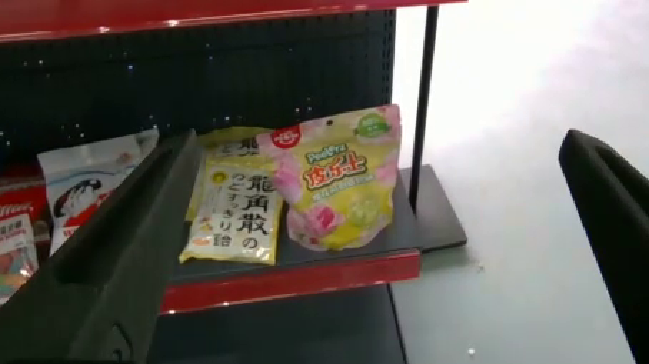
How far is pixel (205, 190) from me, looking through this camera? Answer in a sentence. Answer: The image puts pixel (205, 190) at a depth of 71.4 centimetres.
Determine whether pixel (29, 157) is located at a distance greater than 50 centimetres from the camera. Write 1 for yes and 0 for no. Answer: 1
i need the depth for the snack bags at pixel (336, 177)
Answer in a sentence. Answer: The snack bags at pixel (336, 177) sit 59.4 centimetres from the camera.
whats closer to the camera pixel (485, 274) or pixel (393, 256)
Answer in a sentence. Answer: Of pixel (485, 274) and pixel (393, 256), nearest the camera position is pixel (393, 256).
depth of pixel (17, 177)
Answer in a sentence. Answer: The camera depth at pixel (17, 177) is 78.1 centimetres.
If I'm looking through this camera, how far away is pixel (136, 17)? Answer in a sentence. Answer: The distance between the lens and pixel (136, 17) is 33.8 centimetres.
